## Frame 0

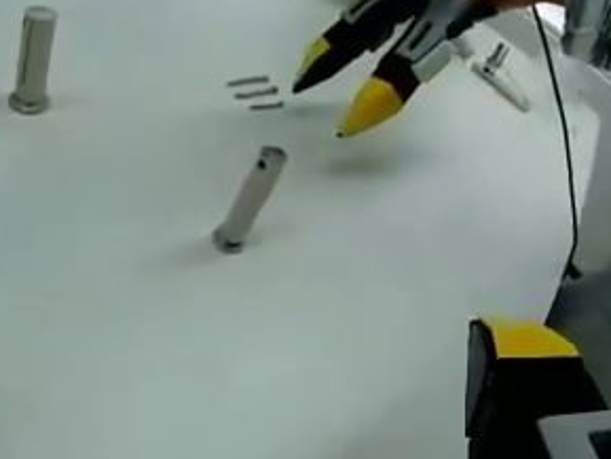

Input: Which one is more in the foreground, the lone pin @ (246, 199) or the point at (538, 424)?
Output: the point at (538, 424)
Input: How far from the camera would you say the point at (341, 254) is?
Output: 0.280m
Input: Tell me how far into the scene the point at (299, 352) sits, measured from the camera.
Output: 0.217m
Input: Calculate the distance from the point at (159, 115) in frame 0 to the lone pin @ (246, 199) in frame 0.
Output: 0.119m
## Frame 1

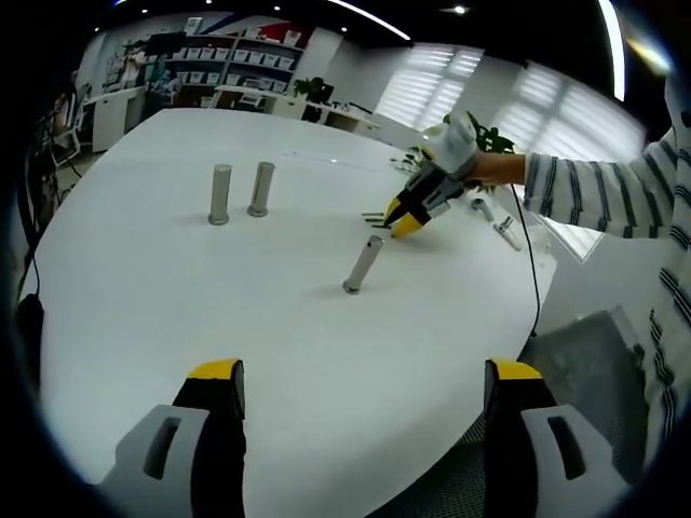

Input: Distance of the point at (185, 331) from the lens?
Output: 0.126m
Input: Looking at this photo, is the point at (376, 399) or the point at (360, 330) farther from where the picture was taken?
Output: the point at (360, 330)
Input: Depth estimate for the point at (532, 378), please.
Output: 0.074m
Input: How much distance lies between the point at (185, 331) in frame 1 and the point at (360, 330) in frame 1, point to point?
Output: 0.147m
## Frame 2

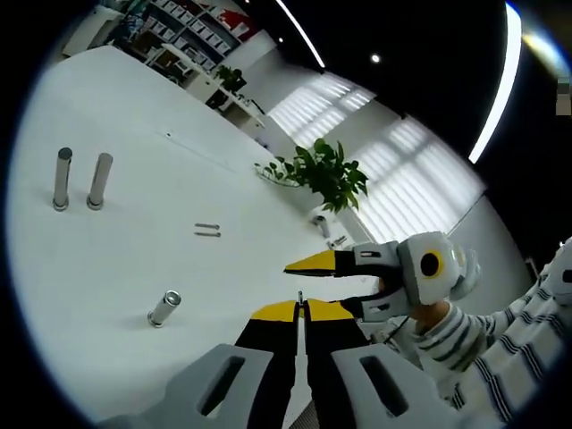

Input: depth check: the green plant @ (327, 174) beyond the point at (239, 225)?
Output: yes
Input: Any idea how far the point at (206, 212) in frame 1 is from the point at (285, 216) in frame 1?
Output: 0.104m
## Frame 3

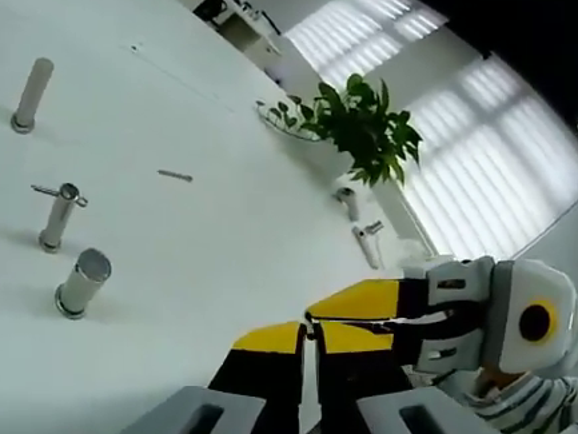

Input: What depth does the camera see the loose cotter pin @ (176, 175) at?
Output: 0.322m
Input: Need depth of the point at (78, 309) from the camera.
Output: 0.140m
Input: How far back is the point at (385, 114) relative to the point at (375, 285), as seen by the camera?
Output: 0.693m
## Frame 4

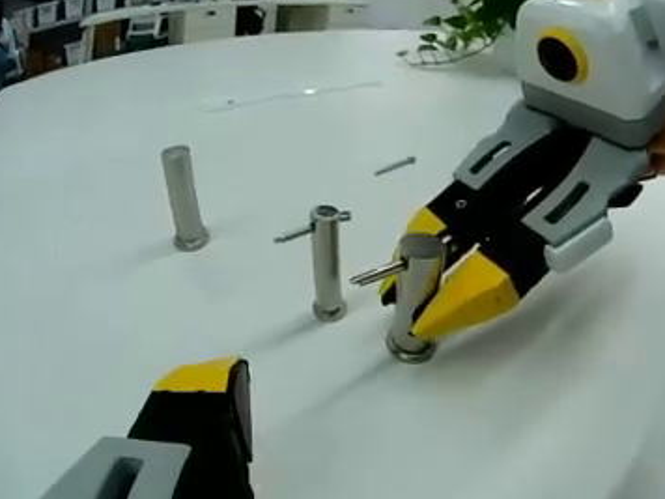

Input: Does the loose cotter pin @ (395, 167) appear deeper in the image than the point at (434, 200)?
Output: yes
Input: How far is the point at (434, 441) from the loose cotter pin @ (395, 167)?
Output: 0.258m
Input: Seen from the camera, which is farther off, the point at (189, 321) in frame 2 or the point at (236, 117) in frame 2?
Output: the point at (236, 117) in frame 2
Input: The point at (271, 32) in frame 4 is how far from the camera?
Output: 3.918m
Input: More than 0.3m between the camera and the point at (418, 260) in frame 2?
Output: no
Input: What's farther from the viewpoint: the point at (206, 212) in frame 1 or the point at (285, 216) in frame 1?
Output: the point at (285, 216) in frame 1
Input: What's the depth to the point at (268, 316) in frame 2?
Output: 0.086m
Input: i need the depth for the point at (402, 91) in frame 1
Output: 3.109m
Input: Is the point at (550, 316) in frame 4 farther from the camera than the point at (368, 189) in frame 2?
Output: no
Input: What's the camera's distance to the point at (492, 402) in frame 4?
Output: 0.167m
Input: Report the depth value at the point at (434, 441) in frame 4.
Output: 0.155m
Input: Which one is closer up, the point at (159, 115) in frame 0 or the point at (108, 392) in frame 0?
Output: the point at (108, 392) in frame 0
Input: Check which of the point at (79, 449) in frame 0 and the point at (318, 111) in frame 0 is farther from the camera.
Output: the point at (318, 111) in frame 0
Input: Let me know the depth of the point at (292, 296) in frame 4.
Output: 0.230m
